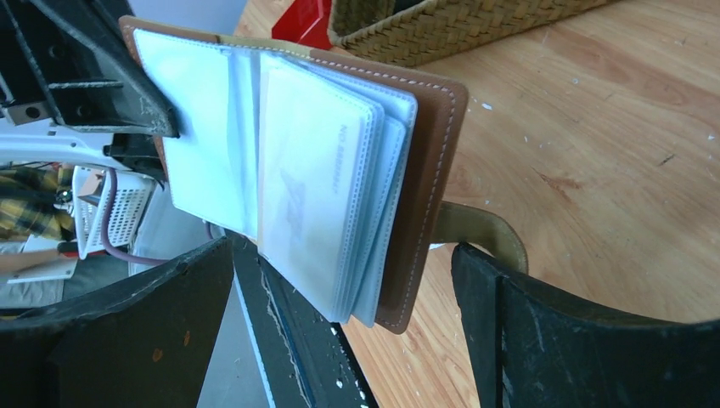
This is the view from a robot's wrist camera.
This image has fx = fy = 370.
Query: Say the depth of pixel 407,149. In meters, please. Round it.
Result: around 0.11 meters
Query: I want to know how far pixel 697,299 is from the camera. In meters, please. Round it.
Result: around 0.16 meters
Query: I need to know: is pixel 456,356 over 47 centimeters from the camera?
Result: no
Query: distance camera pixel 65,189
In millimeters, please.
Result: around 1214 millimeters
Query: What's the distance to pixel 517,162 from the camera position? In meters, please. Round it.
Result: around 0.22 meters
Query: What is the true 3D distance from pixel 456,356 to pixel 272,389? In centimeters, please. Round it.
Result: around 22 centimeters
